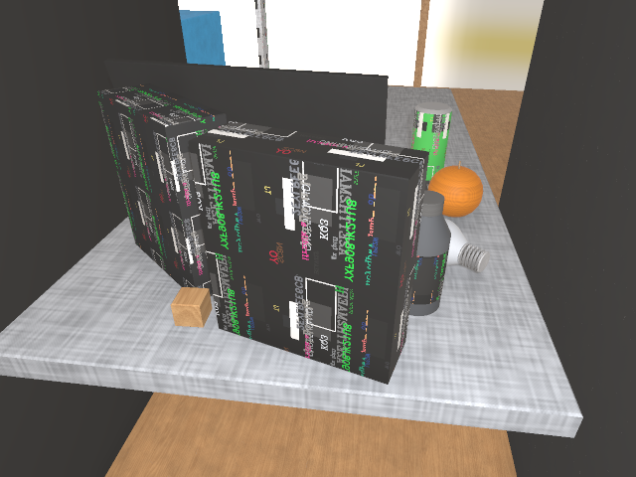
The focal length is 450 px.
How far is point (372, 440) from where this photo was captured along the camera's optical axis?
1207 millimetres

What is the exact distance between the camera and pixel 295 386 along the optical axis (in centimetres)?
38.5

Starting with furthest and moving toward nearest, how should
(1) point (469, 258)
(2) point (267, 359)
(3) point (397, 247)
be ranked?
(1) point (469, 258) → (2) point (267, 359) → (3) point (397, 247)

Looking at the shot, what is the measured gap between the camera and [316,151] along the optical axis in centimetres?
32.6

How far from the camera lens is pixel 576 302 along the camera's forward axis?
84.4 centimetres

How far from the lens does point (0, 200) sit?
2.560 ft

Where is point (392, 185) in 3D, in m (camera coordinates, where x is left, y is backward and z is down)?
(-0.048, -0.290, -0.035)

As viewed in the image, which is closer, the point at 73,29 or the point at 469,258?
the point at 469,258

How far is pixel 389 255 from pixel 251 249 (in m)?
0.118

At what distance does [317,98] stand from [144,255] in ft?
0.918

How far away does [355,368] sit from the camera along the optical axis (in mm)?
388

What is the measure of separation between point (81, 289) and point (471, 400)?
413 mm

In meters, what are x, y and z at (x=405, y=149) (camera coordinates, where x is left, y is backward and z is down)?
(-0.065, -0.329, -0.066)

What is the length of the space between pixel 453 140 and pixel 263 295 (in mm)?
668

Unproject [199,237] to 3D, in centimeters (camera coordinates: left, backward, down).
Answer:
(11.6, -44.8, -0.2)

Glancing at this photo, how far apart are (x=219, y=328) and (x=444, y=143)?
0.419m

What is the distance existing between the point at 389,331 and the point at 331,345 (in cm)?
6.0

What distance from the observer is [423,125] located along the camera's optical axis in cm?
63.9

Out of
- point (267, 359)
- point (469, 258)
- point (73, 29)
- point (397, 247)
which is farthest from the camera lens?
point (73, 29)

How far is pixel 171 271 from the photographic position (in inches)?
20.07

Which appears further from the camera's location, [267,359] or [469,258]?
[469,258]

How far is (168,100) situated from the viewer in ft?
1.480
